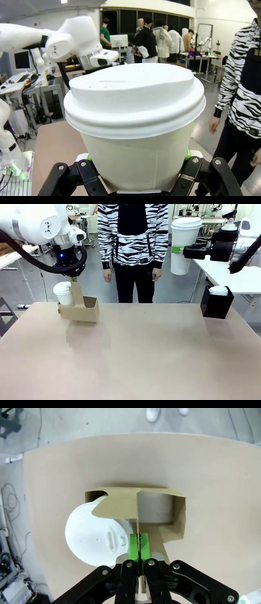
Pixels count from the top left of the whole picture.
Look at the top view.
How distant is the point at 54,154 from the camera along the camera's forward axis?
2.068 feet

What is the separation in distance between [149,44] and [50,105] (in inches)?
87.96

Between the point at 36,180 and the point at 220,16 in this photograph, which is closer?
the point at 36,180

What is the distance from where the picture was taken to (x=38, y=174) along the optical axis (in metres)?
0.511

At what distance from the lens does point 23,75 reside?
2.281m

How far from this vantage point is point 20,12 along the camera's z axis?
11.881ft

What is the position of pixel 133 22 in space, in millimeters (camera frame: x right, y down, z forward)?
(127, -3581, 6119)

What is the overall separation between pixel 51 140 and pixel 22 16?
255.22 inches

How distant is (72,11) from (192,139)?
6205mm

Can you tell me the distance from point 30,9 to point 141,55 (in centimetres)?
467.0

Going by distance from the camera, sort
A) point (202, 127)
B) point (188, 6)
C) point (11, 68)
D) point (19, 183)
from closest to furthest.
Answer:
point (19, 183) → point (202, 127) → point (11, 68) → point (188, 6)

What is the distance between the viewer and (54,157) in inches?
24.03

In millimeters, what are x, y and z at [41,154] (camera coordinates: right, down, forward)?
(-448, 267, 620)

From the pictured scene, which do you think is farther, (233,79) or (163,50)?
(163,50)

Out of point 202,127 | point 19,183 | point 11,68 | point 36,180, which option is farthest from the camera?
point 11,68

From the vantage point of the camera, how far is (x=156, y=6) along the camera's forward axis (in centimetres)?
589.0

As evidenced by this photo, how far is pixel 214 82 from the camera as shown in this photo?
4.171 m

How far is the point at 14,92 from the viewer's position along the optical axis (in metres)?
1.815

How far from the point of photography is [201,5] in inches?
222.29

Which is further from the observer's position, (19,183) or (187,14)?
(187,14)

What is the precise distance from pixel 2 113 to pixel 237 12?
681.7cm

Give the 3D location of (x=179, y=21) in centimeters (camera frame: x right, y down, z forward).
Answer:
(253.4, -409.8, 665.8)

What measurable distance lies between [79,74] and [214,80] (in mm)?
4047
